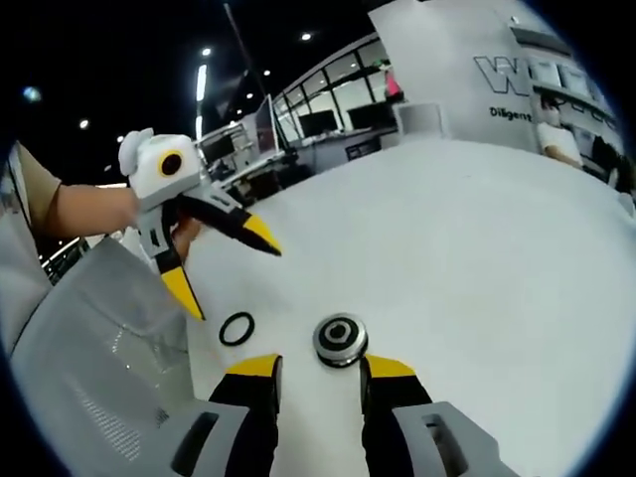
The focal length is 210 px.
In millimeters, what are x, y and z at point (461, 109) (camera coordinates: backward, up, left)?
(-1485, 1546, -1524)

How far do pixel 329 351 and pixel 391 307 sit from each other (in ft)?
0.234

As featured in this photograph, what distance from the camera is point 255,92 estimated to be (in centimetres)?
357.3

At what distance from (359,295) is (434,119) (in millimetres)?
1777

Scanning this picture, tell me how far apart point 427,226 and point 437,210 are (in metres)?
0.053

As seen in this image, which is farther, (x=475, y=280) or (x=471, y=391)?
(x=475, y=280)

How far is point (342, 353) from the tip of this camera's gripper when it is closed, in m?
0.020

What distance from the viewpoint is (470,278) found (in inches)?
6.65

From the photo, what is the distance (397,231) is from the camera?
0.274 meters

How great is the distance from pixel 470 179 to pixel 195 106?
4.506 m

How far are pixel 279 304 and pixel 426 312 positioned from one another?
0.496 feet

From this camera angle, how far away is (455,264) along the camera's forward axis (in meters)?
0.191

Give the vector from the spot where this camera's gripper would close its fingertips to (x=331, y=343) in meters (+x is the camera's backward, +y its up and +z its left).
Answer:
(-0.020, -0.005, -0.004)

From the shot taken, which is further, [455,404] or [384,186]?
[384,186]

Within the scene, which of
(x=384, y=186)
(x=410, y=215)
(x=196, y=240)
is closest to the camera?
(x=410, y=215)

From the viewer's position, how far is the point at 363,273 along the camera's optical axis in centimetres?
22.7

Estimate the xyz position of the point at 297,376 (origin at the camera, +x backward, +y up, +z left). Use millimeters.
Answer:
(-147, -99, 18)

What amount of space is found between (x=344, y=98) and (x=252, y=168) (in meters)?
3.642

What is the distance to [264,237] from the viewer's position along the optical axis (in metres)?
0.200

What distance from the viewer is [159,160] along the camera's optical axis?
13.4 centimetres

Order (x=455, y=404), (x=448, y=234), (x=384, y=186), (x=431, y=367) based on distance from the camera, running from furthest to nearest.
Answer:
(x=384, y=186) → (x=448, y=234) → (x=431, y=367) → (x=455, y=404)

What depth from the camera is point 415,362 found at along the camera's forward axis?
12.8cm

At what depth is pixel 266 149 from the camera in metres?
0.794

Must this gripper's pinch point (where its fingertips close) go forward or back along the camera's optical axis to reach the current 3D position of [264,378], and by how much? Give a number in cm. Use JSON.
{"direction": "back", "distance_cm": 4.7}

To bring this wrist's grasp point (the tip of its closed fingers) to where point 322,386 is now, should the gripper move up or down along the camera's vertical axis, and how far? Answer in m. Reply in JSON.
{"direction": "down", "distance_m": 0.038}

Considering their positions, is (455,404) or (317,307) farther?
(317,307)

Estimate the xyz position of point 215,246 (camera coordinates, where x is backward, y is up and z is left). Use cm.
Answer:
(-44.2, 1.3, 24.3)
